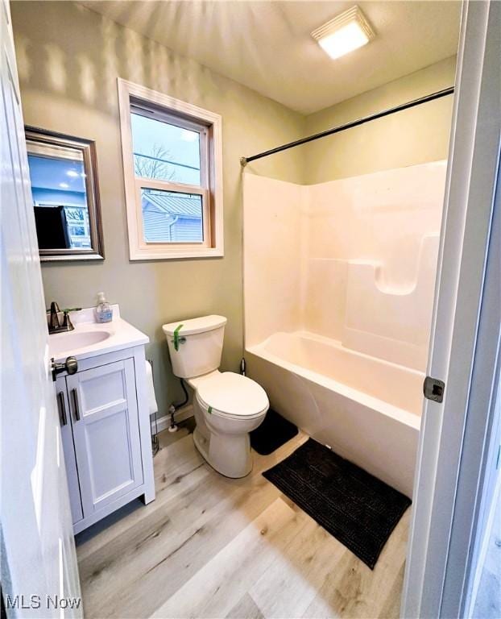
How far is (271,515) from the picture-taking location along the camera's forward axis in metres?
1.40

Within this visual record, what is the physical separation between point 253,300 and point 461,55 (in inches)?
75.8

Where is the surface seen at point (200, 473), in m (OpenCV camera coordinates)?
(-0.30, 0.97, 1.66)

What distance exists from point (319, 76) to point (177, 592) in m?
2.99

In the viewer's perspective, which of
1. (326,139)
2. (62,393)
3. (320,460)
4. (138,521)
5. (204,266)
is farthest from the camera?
(326,139)

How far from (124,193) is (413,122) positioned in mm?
2023

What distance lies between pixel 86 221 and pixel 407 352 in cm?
223

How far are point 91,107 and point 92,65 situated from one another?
0.20m

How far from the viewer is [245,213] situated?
87.4 inches

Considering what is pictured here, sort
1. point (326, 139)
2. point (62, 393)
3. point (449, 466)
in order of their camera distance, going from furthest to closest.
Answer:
point (326, 139), point (62, 393), point (449, 466)

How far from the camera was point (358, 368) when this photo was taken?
2240mm

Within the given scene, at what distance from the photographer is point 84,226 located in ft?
5.04

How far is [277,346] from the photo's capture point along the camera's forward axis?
250cm

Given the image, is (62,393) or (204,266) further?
(204,266)

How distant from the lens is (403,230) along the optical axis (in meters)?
2.01

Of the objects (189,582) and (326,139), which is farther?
(326,139)

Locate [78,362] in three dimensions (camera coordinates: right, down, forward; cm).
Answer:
(-69, 21, 112)

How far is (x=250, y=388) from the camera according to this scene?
5.60 feet

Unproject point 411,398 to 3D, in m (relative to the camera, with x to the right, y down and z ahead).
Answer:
(1.12, 0.62, 1.94)

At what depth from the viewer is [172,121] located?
6.11ft

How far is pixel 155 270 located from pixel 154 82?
111 cm

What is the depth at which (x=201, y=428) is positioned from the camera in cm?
187

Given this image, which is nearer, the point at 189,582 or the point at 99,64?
the point at 189,582
